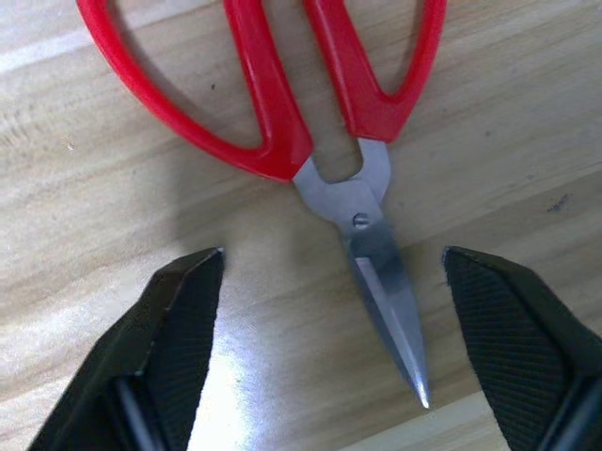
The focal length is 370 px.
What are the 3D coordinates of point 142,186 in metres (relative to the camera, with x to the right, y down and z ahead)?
(-0.043, -0.012, 0.101)

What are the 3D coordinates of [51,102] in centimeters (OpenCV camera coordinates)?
(-6.4, -3.3, 9.5)

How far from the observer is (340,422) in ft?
0.403

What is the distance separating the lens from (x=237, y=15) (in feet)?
0.306

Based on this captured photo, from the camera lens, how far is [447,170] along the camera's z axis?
0.361ft

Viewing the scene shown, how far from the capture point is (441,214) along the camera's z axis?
112 mm

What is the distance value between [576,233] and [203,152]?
0.121 metres

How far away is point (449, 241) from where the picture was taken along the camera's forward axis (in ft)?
0.375

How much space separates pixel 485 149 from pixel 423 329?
5.9 centimetres

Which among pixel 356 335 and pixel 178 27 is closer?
pixel 178 27

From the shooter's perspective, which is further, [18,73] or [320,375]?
[320,375]

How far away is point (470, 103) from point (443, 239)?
4.1cm

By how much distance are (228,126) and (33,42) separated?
0.052m

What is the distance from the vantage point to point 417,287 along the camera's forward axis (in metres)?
0.116

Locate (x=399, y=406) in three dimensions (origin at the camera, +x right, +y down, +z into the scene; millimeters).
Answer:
(34, 59, 124)

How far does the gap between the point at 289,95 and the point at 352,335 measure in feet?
0.244

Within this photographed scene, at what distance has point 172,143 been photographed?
100 mm

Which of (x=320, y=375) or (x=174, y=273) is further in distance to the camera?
(x=320, y=375)

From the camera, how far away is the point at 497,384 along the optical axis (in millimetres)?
79

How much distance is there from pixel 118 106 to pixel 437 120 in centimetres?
8.8

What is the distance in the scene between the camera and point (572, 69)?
109 mm
